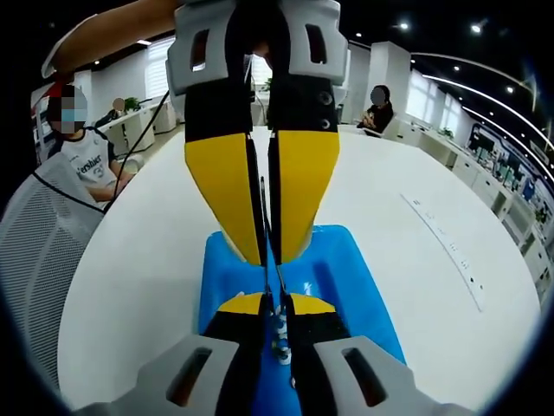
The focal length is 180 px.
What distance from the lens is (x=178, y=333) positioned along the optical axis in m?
0.115

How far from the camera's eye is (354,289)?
0.130 meters

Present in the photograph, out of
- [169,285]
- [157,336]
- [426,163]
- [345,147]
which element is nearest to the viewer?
[157,336]

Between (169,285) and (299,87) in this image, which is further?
(169,285)

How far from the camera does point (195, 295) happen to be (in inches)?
5.82

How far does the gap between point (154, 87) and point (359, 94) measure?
16.519 feet

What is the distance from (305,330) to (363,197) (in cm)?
27.9

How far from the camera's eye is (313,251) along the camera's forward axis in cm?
17.1

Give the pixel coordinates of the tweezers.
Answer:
(264, 217)

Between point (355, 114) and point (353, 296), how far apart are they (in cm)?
473.9

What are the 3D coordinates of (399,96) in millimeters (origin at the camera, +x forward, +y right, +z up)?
(2894, 2750, 2643)

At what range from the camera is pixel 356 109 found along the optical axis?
3.673 meters

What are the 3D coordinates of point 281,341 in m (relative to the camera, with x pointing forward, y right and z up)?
(0.117, 0.002, -0.100)

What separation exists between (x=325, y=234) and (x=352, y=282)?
4.9 centimetres

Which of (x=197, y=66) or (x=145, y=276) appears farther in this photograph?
(x=145, y=276)

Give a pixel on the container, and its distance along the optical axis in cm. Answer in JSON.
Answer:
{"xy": [355, 277], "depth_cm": 13.1}

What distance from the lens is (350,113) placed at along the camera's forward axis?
3671 millimetres

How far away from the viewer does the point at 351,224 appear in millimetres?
242

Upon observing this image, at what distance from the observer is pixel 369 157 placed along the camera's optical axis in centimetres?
46.6
